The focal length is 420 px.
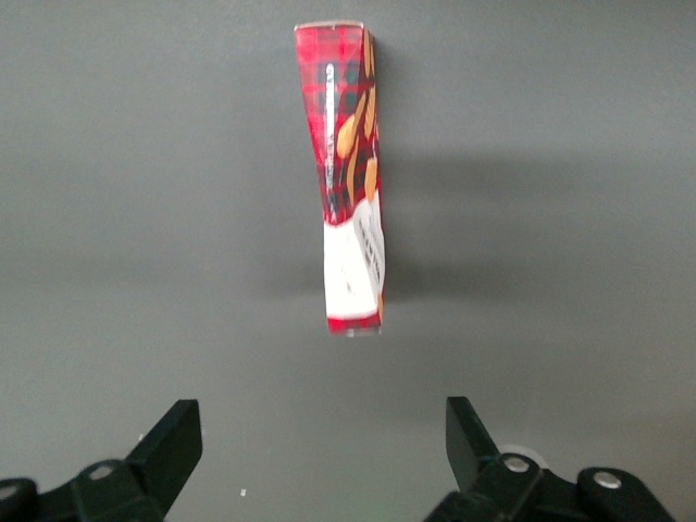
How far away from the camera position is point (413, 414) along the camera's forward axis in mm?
478

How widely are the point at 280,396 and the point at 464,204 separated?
29.1cm

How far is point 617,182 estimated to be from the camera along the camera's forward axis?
36.4 centimetres

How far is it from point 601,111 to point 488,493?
353mm

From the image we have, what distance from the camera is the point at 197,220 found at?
0.402 meters

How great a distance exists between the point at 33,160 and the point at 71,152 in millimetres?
39

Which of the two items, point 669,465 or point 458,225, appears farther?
point 669,465

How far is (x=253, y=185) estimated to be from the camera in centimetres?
38.5

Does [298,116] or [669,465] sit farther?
[669,465]

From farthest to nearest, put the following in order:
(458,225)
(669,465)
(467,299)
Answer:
(669,465) > (467,299) > (458,225)

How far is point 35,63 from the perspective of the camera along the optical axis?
35.6 centimetres

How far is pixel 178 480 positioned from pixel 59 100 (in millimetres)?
376

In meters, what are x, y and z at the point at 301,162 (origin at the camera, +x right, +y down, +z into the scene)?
(-0.044, -0.093, 0.375)

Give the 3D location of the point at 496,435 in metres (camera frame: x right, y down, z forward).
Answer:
(0.167, 0.194, 0.482)

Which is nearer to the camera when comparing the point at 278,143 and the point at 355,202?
the point at 355,202

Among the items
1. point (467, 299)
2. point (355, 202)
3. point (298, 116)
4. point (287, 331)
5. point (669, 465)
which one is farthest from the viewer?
point (669, 465)

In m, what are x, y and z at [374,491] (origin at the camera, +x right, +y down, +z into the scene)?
(0.030, 0.283, 0.530)

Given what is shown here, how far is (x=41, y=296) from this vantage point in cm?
44.6

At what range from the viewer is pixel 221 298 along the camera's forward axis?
0.434 metres

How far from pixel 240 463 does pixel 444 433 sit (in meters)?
0.254

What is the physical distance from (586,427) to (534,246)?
23.5 centimetres

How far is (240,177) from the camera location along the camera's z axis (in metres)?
0.383

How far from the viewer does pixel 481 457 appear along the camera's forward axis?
0.112 m
